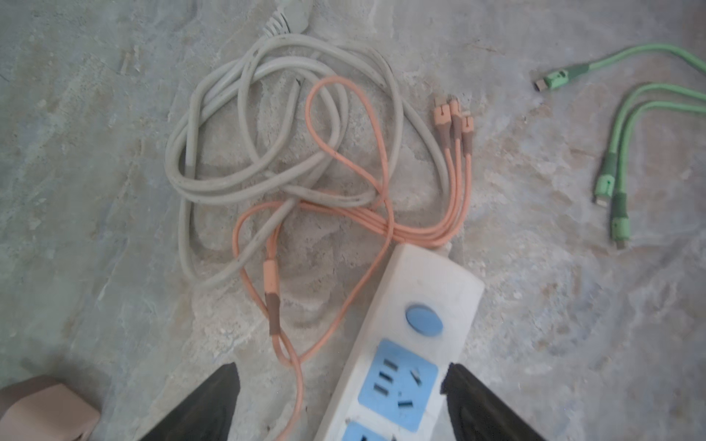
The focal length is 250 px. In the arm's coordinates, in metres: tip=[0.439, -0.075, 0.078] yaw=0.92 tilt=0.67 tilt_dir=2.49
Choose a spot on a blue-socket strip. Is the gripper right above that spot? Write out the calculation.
Blue-socket strip: pixel (431, 282)
Where the gripper would land: (338, 340)
Offset right in the image ≈ 0.052 m
Offset up in the image ≈ 0.034 m
Image right, in the arm's axes = (cos(yaw), sin(yaw)) = (cos(0.92), sin(0.92)) = (0.606, 0.796)
Image up, in the arm's axes = (-sin(yaw), cos(yaw)) = (-0.796, 0.606)
Move = offset right × image right + offset up × image up = 0.052 × (0.606, 0.796) + 0.034 × (-0.796, 0.606) = (0.004, 0.062) m
Target = tip + move = (0.439, -0.075) + (0.004, 0.062) = (0.443, -0.013) m
Length of the move = √(0.004² + 0.062²) = 0.062 m
Lined up (within 0.02 m)? 0.062 ≥ 0.02, so no
